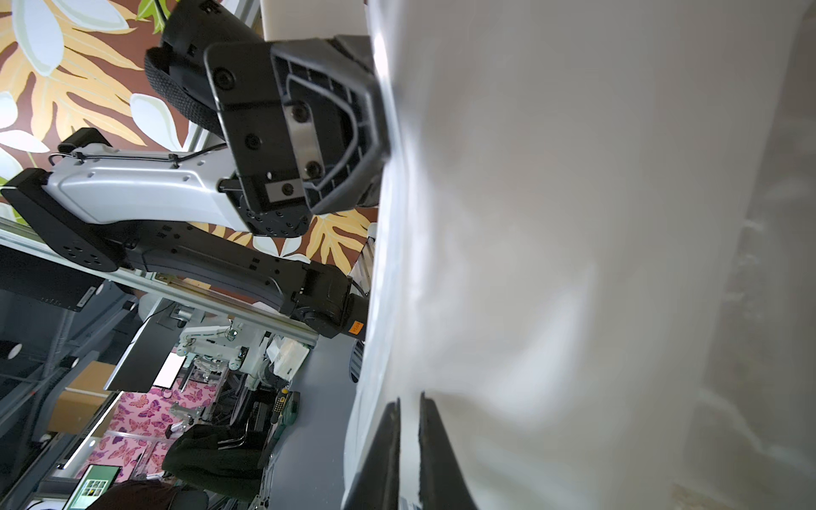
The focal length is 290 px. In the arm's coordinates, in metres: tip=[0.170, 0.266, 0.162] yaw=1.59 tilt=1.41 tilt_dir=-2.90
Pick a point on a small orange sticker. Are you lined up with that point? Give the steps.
Small orange sticker: at (355, 328)
Where the gripper would land if lowered vertically: (637, 487)
Gap right in the image ≈ -0.281 m
Gap up in the image ≈ 0.226 m
Image right, in the arm's axes = (cos(yaw), sin(yaw)) = (cos(1.59), sin(1.59)) = (-0.019, 1.000)
Image up, in the arm's axes = (-sin(yaw), cos(yaw)) = (-1.000, -0.019)
Move = gap right * image right + gap up * image up = -0.281 * (-0.019, 1.000) + 0.226 * (-1.000, -0.019) = (-0.221, -0.285) m
Target = tip + move = (0.170, 0.266) + (-0.221, -0.285) = (-0.051, -0.019) m
Length of the move = sqrt((-0.221)^2 + (-0.285)^2) = 0.361 m
Lined up (within 0.02 m)? 0.361 >= 0.02, so no
